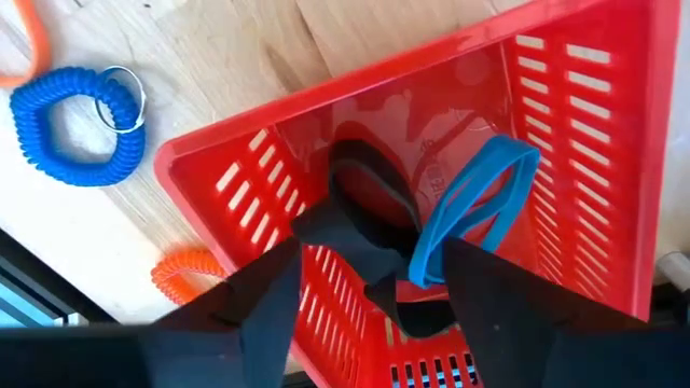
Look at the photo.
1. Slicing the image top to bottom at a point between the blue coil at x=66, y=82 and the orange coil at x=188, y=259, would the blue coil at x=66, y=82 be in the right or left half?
left
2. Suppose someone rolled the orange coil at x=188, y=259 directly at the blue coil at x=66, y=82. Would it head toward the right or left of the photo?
left
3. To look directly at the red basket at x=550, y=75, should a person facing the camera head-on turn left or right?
left
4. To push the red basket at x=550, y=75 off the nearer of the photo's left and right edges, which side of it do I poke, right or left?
left
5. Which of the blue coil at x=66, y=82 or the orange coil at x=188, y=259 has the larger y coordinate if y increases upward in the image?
the blue coil
